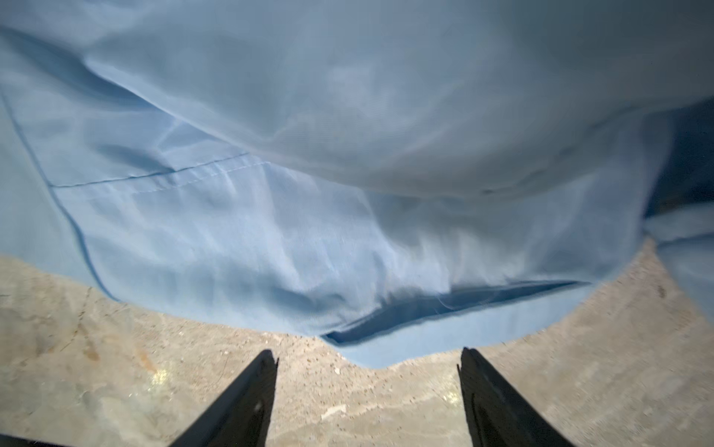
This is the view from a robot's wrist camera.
Find the depth of the spot at pixel 511,266. In mm, please.
Around 145 mm.
Which is at less depth: the spot at pixel 362,356 or the spot at pixel 388,115?
It looks like the spot at pixel 388,115 is nearer.
What's the distance between the spot at pixel 362,356 and the cloth seen at 309,155 in mm?
roughly 112 mm
Which is nearer in depth, the spot at pixel 318,346 or the cloth seen at 309,155?
the cloth seen at 309,155
Estimate the true distance between the spot at pixel 511,266 and the spot at pixel 447,278. In mm, please.
About 37 mm, straight-line.
Let me know the depth of the spot at pixel 100,368. In mm, please.
Depth: 191 mm.
